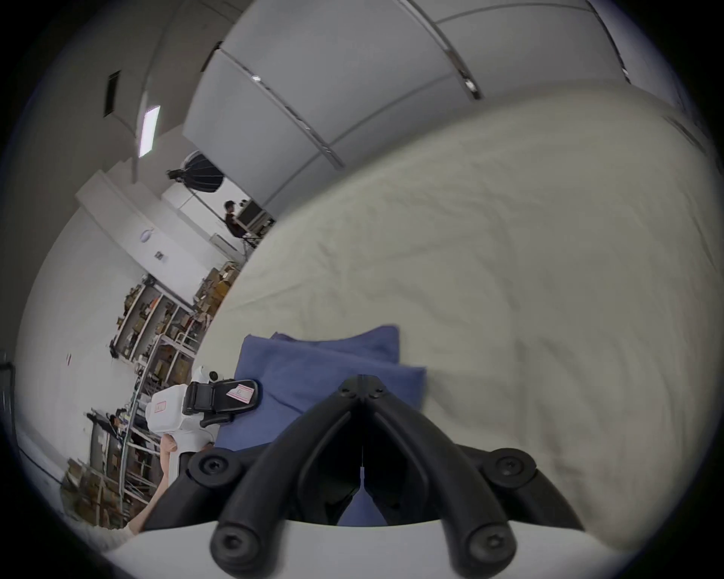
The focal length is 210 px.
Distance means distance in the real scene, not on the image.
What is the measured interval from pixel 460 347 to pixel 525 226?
0.144 metres

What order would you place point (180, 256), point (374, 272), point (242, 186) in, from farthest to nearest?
1. point (180, 256)
2. point (242, 186)
3. point (374, 272)

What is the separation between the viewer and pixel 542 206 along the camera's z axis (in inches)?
6.64

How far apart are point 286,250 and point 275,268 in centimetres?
7.2

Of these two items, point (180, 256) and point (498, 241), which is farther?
point (180, 256)

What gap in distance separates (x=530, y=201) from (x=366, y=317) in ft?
0.792

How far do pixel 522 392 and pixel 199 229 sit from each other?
6.561 meters

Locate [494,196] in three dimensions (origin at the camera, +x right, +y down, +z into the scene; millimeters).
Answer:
(168, -118, 222)

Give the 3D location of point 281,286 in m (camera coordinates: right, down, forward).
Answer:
(-0.189, -0.008, 0.484)

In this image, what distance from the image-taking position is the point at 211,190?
2719 mm

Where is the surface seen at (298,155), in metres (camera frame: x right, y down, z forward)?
(-0.464, -0.989, 1.341)

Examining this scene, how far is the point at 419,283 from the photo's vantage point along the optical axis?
23.0cm

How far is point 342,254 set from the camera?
376mm

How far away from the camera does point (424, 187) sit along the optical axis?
338 millimetres

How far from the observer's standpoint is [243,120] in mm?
1116

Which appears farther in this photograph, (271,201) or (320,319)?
(271,201)

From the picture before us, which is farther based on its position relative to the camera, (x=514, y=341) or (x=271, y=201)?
(x=271, y=201)

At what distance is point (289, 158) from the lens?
4.502 ft

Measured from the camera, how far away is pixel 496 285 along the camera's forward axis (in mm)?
169

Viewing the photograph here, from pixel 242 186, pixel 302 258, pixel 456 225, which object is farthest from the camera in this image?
pixel 242 186

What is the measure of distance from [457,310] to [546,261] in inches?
3.81

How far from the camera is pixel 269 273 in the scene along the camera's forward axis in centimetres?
61.8

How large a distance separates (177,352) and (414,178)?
530.7cm
